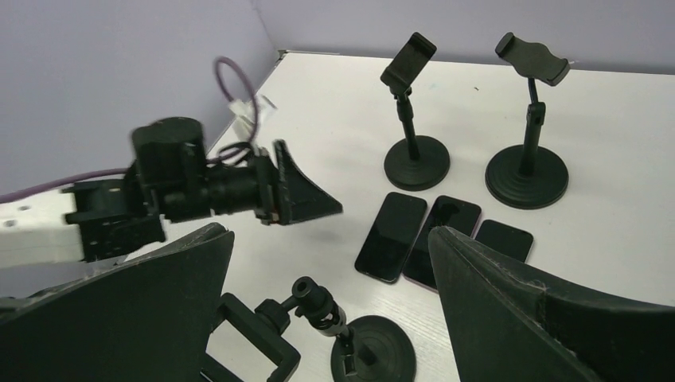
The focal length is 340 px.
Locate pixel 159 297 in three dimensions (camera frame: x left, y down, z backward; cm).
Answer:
(4.6, 2.8, -9.0)

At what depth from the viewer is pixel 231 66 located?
88.0cm

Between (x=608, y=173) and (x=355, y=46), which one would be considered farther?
(x=355, y=46)

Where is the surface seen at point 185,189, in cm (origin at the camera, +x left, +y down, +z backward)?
(15.8, -0.1, -36.4)

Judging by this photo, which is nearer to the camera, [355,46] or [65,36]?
[65,36]

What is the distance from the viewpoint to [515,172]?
0.517 meters

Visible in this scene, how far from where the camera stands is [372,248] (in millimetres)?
535

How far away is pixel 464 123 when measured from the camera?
2.026 feet

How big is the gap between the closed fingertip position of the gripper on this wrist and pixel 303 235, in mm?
456

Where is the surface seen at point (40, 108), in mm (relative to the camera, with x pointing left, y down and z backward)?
(503, -138, -580)

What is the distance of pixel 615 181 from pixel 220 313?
1.768 feet

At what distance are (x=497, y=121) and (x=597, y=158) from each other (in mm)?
158

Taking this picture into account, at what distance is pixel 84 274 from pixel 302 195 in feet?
1.929

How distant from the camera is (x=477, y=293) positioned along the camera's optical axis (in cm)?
10.1

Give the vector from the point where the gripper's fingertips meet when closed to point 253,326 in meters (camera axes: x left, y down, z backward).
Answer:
(0.053, 0.075, -0.083)

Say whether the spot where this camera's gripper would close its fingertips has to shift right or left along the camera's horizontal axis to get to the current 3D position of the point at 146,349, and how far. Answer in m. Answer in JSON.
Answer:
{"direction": "left", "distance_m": 0.044}

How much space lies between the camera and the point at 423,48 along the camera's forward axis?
1.384 ft

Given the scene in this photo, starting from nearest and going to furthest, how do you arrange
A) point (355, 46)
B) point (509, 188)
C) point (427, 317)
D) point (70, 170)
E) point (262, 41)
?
point (427, 317)
point (509, 188)
point (70, 170)
point (355, 46)
point (262, 41)

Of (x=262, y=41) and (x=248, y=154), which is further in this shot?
(x=262, y=41)

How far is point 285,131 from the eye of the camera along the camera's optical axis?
768 millimetres

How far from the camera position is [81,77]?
61.9 centimetres

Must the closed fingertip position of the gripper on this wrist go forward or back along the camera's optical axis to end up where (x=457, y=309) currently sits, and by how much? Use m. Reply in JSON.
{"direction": "back", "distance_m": 0.032}

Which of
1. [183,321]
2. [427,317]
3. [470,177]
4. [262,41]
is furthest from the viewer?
[262,41]

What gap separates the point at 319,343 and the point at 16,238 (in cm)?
36.5

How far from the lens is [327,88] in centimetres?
80.3

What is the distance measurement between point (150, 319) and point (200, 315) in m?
0.033

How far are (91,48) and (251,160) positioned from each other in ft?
1.527
